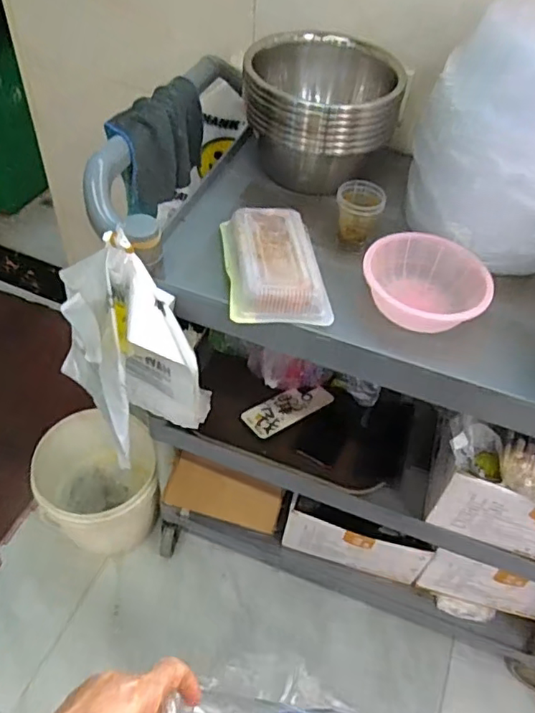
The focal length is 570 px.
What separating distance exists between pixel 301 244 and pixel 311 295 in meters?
0.094

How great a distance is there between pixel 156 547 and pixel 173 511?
142 mm

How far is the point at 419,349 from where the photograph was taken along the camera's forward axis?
0.710m

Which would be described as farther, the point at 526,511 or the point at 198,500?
the point at 198,500

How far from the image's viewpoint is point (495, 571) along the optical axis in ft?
3.284

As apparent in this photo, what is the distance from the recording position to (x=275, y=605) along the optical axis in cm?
125.9

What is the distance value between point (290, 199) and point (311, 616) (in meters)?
0.883

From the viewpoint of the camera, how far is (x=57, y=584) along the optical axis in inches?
50.17

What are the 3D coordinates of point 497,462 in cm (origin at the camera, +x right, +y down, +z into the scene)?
(31.3, 14.4, 77.4)

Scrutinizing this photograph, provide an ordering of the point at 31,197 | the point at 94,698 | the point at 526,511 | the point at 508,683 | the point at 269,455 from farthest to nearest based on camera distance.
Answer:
the point at 31,197
the point at 508,683
the point at 269,455
the point at 526,511
the point at 94,698

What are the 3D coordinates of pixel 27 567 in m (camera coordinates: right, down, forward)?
(-0.547, 0.480, 1.293)

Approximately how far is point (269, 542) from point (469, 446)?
2.091ft

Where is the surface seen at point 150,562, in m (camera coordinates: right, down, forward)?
(-0.266, 0.466, 1.288)

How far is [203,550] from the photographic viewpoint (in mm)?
1297

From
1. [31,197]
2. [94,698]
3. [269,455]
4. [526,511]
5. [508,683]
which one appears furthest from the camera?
[31,197]

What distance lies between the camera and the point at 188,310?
2.385 feet

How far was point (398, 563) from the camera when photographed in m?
1.070

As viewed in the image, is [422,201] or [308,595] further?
[308,595]

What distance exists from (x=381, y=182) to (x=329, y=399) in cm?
36.9

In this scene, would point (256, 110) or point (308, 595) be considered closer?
point (256, 110)

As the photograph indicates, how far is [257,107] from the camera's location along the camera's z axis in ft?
2.628

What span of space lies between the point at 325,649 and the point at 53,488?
0.685 m

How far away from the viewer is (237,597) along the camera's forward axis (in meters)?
1.277
